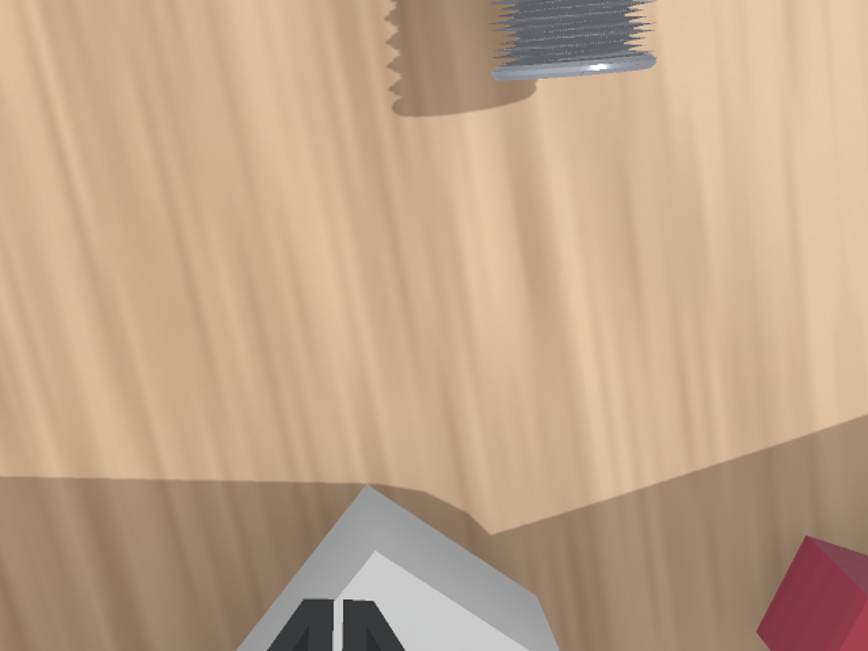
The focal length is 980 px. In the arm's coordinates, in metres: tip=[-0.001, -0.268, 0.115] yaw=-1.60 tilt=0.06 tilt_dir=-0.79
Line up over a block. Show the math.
Block: at (837, 602)
Where the gripper would land: (330, 474)
Offset right in the image ≈ 0.077 m
Offset up in the image ≈ -0.014 m
Image right, in the arm's axes = (cos(yaw), sin(yaw)) = (cos(-1.60), sin(-1.60)) = (-0.029, -1.000)
Image up, in the arm's axes = (-sin(yaw), cos(yaw)) = (1.000, -0.029)
Move = offset right × image right + offset up × image up = 0.077 × (-0.029, -1.000) + (-0.014) × (1.000, -0.029) = (-0.016, -0.077) m
Target = tip + move = (-0.001, -0.268) + (-0.016, -0.077) = (-0.017, -0.345) m
Length of the move = √((-0.016)² + (-0.077)²) = 0.079 m
Lined up to begin with (within 0.02 m)? 0.079 ≥ 0.02, so no
